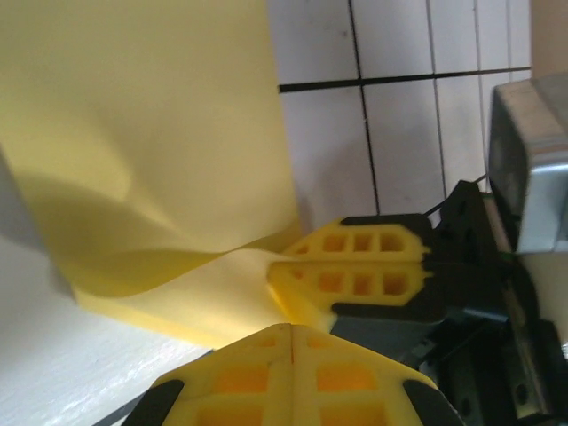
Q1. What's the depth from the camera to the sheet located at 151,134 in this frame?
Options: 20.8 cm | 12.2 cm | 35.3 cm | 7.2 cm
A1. 12.2 cm

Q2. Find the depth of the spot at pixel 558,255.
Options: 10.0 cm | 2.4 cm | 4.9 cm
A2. 10.0 cm

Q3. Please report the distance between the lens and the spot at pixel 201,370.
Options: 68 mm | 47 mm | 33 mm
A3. 68 mm

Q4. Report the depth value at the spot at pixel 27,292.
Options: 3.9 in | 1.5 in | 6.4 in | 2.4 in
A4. 3.9 in

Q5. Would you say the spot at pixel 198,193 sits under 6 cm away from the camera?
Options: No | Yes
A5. No

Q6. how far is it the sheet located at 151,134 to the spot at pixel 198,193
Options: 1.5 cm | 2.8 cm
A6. 2.8 cm

